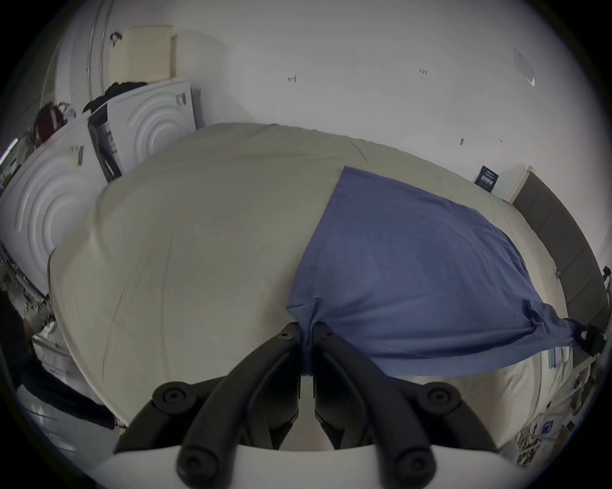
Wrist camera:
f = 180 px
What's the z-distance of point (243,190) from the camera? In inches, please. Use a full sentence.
The distance between the lens and point (243,190) is 14.3 in.
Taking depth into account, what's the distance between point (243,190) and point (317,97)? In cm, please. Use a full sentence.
As the crow flies, point (243,190) to point (317,97) is 77.8 cm.
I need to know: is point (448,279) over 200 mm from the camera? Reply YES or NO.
YES
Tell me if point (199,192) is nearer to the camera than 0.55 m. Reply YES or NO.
YES
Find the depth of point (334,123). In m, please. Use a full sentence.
Point (334,123) lies at roughly 0.820 m from the camera.
